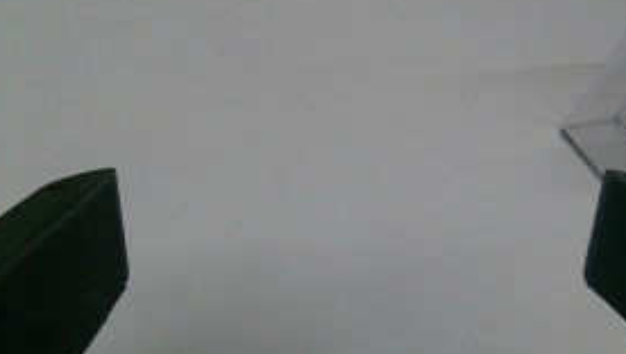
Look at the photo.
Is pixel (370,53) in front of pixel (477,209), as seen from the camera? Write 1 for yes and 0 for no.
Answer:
0
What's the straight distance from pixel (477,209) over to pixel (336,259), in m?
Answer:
Just about 0.071 meters.
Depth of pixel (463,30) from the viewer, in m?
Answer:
Its depth is about 0.312 meters.
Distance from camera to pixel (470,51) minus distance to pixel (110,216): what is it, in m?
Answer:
My estimate is 0.214 meters.
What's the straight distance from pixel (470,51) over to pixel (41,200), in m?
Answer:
Close to 0.273 meters.
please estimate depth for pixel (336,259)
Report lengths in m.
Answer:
0.190 meters.
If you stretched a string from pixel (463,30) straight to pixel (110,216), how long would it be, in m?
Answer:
Roughly 0.281 meters.
